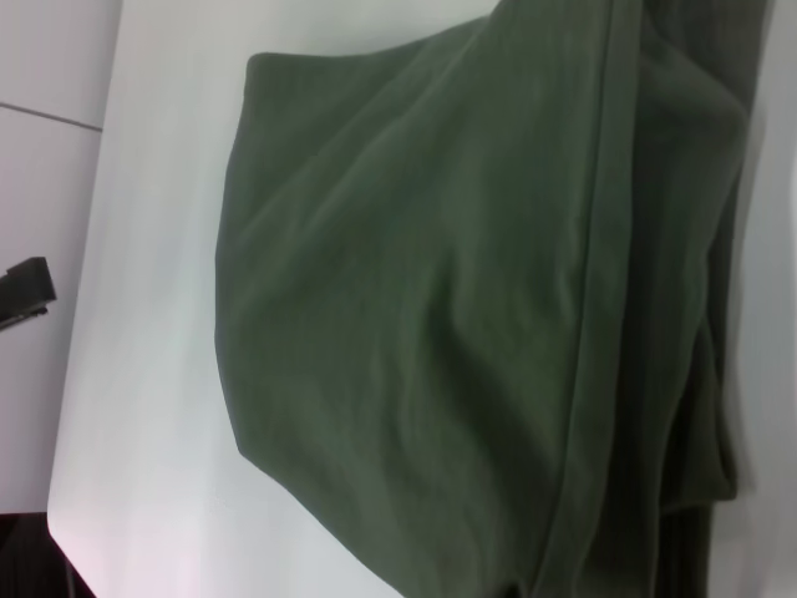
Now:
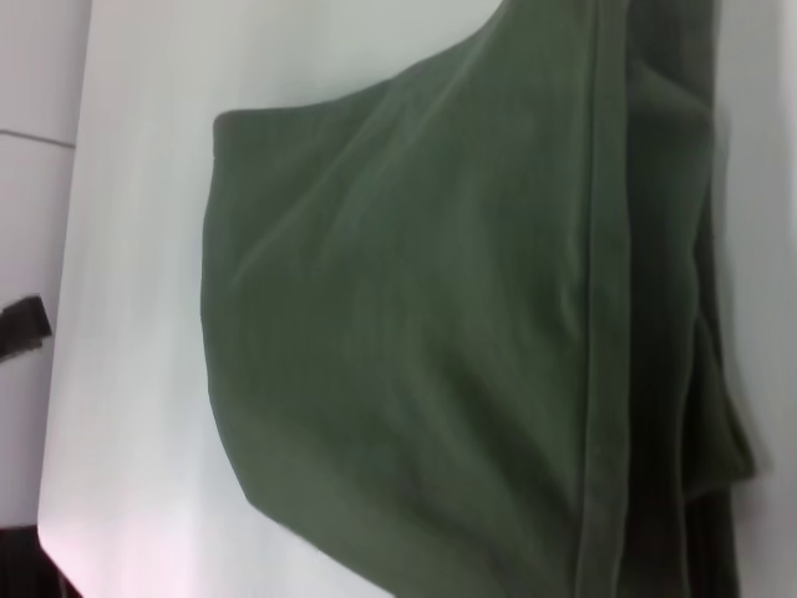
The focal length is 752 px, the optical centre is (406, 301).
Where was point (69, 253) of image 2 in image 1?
[90, 236]
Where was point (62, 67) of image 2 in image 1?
[93, 50]
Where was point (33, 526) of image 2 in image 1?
[42, 513]
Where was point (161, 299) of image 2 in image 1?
[179, 282]
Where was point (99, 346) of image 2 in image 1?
[115, 330]
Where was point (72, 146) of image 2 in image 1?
[99, 129]
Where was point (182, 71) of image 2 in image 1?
[211, 51]
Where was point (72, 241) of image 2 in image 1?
[95, 224]
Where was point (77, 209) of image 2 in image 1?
[101, 192]
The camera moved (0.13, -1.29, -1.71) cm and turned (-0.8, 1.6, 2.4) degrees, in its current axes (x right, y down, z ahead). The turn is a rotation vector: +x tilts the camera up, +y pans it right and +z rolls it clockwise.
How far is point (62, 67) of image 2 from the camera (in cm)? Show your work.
In image 1: (93, 50)
Lens distortion: small
Without the rotation = (93, 50) rotated by (0.8, -1.6, -2.4) degrees = (56, 49)
Shift in y = 49 - 67 = -18 px
Pixels from centre = 49 - 301 = -252 px
Depth = (focal length * move down - pixels from centre * move ahead) / shift = (752 * (-1.29) - (-252) * (-1.71)) / (-18) = (-970.08 - 430.92) / (-18) = -1401 / (-18) = 77.8 cm
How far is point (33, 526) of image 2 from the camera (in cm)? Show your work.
In image 1: (42, 513)
Lens distortion: small
Without the rotation = (42, 513) rotated by (0.8, -1.6, -2.4) degrees = (26, 520)
Shift in x = 26 - 33 = -7 px, too small to triangulate
Estimated depth ≈ 79.2 cm
